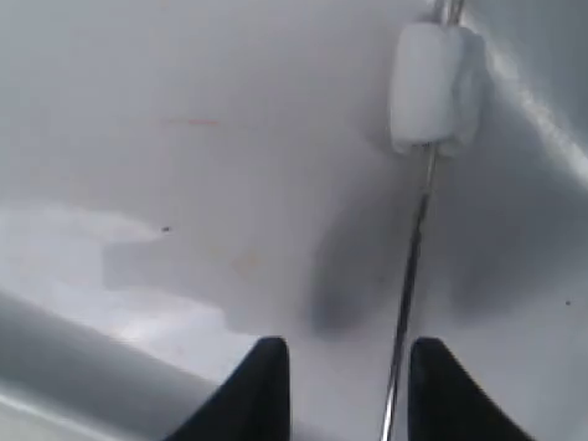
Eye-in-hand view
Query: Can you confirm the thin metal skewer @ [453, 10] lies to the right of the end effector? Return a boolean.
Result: true
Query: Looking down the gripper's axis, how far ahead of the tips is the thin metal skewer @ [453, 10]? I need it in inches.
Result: 1.6 inches
